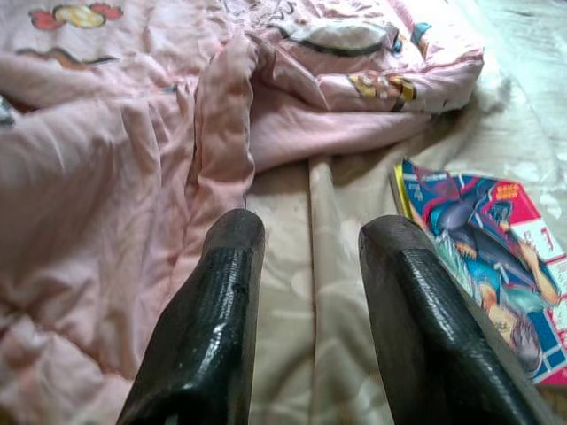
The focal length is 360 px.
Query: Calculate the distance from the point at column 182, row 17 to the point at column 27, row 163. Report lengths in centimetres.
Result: 42.4
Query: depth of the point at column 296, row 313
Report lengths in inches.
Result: 10.3
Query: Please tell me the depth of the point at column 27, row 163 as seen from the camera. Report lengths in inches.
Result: 8.1
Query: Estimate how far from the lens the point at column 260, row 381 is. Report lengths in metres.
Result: 0.230
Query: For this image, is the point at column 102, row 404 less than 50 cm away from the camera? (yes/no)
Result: Yes
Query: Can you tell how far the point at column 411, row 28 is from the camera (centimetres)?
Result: 58.9
